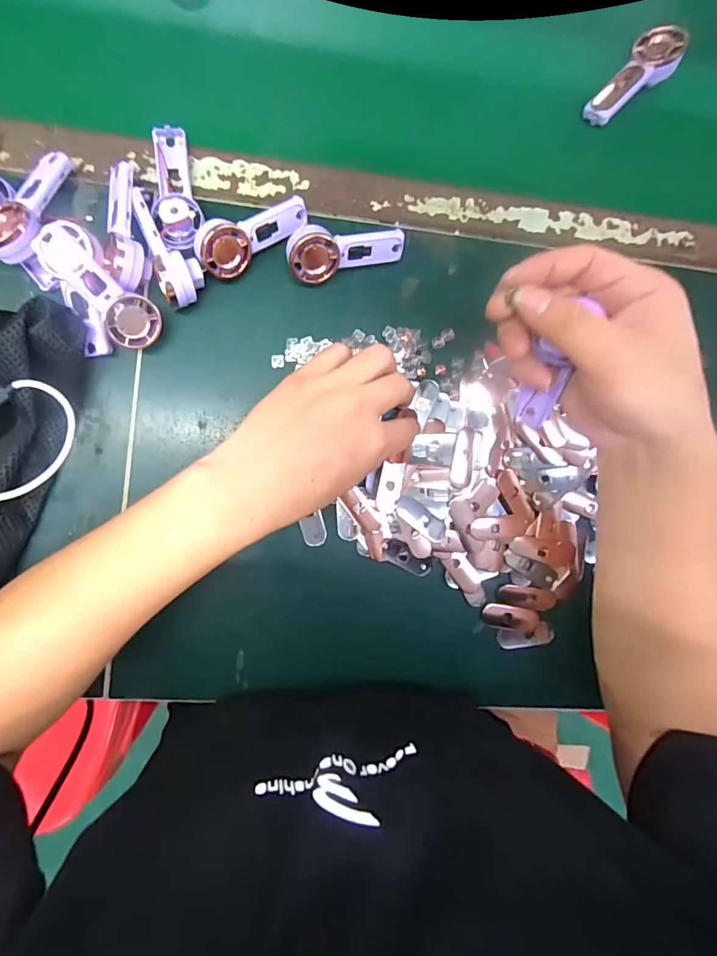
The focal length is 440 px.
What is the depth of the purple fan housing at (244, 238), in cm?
34.7
